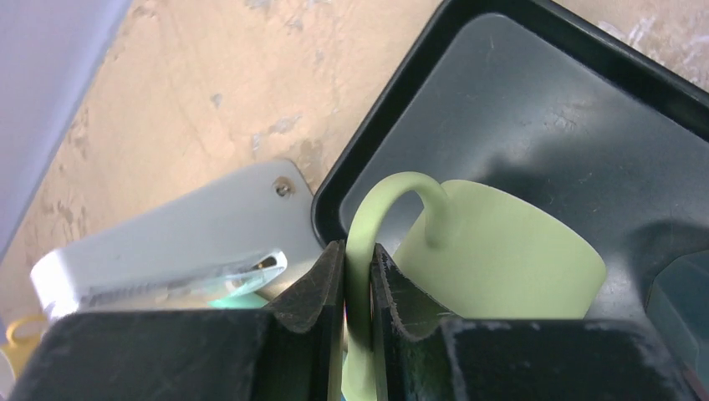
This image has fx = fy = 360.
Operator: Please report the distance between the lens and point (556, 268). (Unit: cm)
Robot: 12.3 cm, roughly.
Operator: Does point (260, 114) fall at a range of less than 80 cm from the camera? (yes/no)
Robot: yes
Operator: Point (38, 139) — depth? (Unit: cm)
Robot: I'd say 56.1 cm.
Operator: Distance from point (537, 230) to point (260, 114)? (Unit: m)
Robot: I get 0.303 m.
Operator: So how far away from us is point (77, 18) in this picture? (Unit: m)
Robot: Close to 0.438 m.
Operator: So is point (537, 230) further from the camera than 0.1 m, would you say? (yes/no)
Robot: yes
